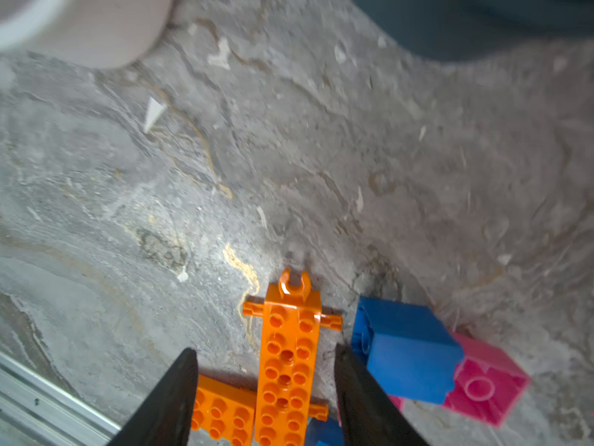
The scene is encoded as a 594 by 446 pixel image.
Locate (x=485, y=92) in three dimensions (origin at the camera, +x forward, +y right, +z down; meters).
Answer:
(0.128, 0.086, -0.057)

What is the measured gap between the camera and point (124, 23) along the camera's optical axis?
0.094 metres

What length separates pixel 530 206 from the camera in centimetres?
14.1

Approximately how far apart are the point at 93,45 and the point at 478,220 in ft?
0.644

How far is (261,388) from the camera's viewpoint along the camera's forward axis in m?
0.149

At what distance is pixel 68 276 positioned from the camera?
0.515 ft

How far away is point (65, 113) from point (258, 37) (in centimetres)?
12.3

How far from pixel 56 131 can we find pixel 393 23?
194 millimetres

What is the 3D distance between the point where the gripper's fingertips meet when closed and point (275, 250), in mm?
65

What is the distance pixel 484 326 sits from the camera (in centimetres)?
15.7

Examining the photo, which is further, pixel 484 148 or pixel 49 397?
pixel 49 397

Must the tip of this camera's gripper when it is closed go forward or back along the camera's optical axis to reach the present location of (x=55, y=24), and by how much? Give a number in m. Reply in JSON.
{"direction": "back", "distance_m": 0.025}

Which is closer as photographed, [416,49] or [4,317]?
[416,49]

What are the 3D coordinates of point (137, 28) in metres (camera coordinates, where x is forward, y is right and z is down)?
(0.103, -0.073, -0.083)

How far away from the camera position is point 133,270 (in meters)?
0.154

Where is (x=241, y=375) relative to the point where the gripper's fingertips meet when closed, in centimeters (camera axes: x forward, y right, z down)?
(7.7, -2.6, 5.0)

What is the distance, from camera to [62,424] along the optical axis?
0.626ft

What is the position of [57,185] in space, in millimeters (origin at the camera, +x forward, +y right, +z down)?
(142, -156, -23)

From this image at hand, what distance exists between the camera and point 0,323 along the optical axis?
0.554ft

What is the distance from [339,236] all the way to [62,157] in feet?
0.581

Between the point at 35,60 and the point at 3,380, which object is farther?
the point at 3,380

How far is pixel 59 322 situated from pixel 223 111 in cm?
19.2

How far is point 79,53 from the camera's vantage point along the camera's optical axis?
9.1 centimetres

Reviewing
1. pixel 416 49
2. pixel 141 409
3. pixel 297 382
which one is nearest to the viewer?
pixel 141 409

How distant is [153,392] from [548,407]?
218 mm

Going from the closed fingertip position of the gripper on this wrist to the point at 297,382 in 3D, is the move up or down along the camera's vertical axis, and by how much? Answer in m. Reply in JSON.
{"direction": "down", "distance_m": 0.035}

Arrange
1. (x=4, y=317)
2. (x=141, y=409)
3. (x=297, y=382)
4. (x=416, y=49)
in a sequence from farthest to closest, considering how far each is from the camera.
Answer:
(x=4, y=317), (x=297, y=382), (x=416, y=49), (x=141, y=409)
